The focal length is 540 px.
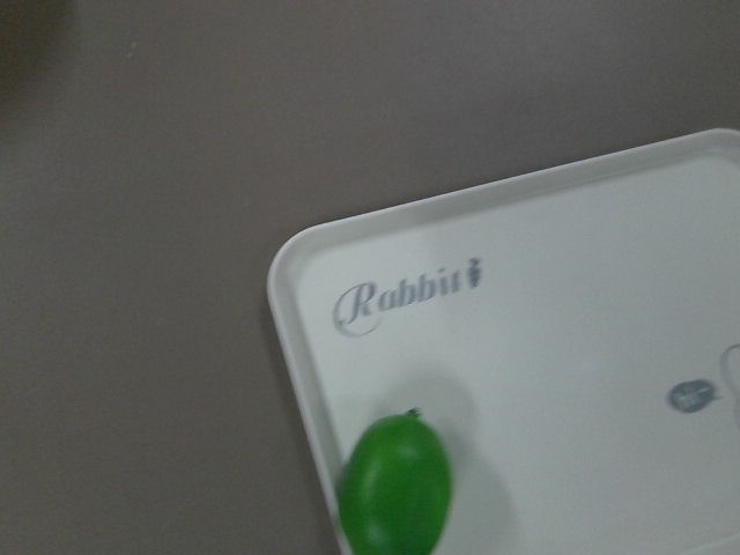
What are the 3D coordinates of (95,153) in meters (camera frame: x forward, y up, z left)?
(0.309, 0.073, 0.158)

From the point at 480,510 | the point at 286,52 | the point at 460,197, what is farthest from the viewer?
the point at 286,52

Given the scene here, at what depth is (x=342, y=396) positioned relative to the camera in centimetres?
28.5

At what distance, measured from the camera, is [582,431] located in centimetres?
28.7

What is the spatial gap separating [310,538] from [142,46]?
11.70 inches

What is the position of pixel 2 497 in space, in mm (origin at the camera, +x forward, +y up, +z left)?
(268, -109, 184)

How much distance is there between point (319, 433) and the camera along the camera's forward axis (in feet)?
0.899

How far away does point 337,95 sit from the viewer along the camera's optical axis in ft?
1.064

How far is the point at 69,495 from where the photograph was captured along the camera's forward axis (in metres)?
0.269

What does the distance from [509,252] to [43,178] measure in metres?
0.268

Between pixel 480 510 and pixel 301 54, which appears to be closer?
pixel 480 510

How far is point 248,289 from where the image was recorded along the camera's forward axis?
0.296 meters

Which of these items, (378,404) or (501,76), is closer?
(378,404)

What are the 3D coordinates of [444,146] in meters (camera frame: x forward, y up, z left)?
(0.320, 0.080, -0.044)

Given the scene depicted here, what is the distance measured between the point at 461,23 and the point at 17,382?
0.329 meters

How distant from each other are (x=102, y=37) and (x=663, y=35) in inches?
13.86

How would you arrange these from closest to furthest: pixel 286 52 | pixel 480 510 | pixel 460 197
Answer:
pixel 480 510 → pixel 460 197 → pixel 286 52

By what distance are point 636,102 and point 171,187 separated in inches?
11.24

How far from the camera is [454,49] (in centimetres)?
33.5

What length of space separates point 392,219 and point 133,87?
0.571ft

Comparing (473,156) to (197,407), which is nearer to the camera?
(197,407)

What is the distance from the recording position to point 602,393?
0.957 feet

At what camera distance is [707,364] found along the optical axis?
0.298 metres
